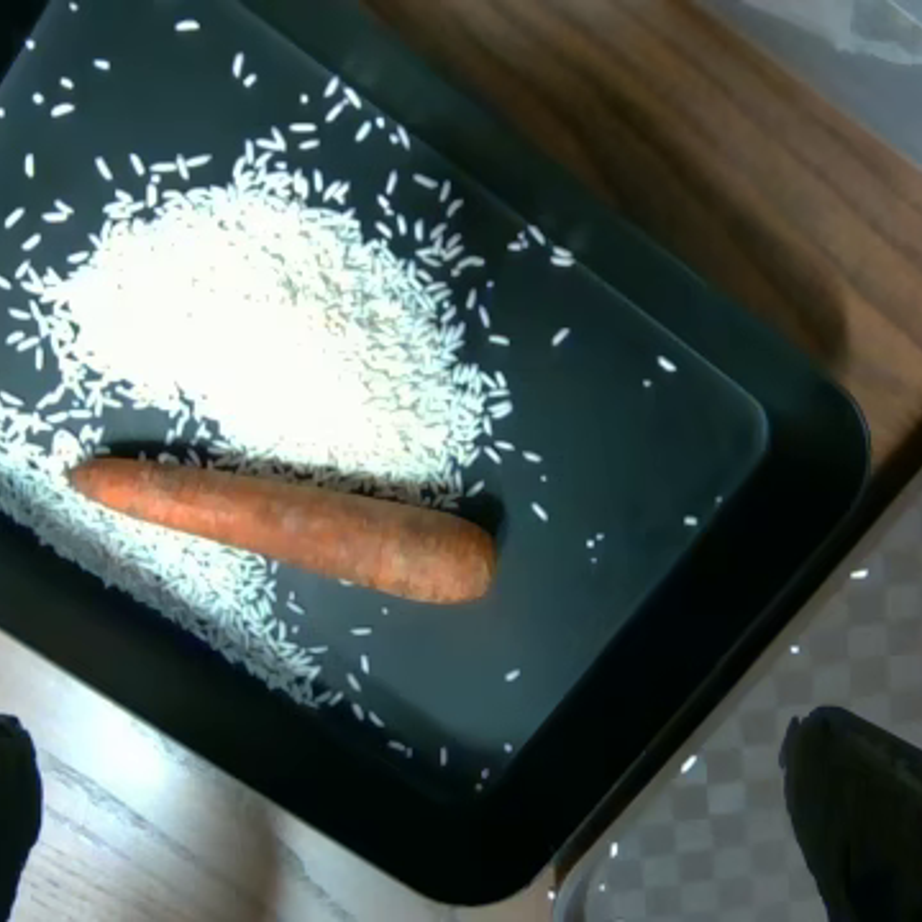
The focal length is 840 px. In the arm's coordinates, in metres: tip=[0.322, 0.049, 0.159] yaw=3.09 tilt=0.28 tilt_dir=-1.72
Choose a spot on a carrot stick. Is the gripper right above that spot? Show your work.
Carrot stick: pixel (403, 549)
Going straight down, the gripper lands at: (388, 476)
Gap right in the picture ≈ 0.004 m
Gap up in the picture ≈ -0.017 m
Picture right, in the arm's axes = (cos(yaw), sin(yaw)) = (cos(3.09), sin(3.09)) = (-0.999, 0.052)
Picture up, in the arm's axes = (-sin(yaw), cos(yaw)) = (-0.052, -0.999)
Move = gap right * picture right + gap up * picture up = 0.004 * (-0.999, 0.052) + (-0.017) * (-0.052, -0.999) = (-0.003, 0.017) m
Target = tip + move = (0.322, 0.049) + (-0.003, 0.017) = (0.319, 0.066) m
Length of the move = sqrt((-0.003)^2 + 0.017^2) = 0.017 m
Lined up (within 0.02 m)? 0.017 < 0.02, so yes
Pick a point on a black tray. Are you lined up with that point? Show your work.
Black tray: pixel (631, 626)
Going straight down, the gripper lands at: (388, 476)
Gap right in the picture ≈ 0.079 m
Gap up in the picture ≈ -0.048 m
Picture right, in the arm's axes = (cos(yaw), sin(yaw)) = (cos(3.09), sin(3.09)) = (-0.999, 0.052)
Picture up, in the arm's axes = (-sin(yaw), cos(yaw)) = (-0.052, -0.999)
Move = gap right * picture right + gap up * picture up = 0.079 * (-0.999, 0.052) + (-0.048) * (-0.052, -0.999) = (-0.076, 0.052) m
Target = tip + move = (0.322, 0.049) + (-0.076, 0.052) = (0.246, 0.101) m
Length of the move = sqrt((-0.076)^2 + 0.052^2) = 0.092 m
Lined up (within 0.02 m)? 0.092 >= 0.02, so no
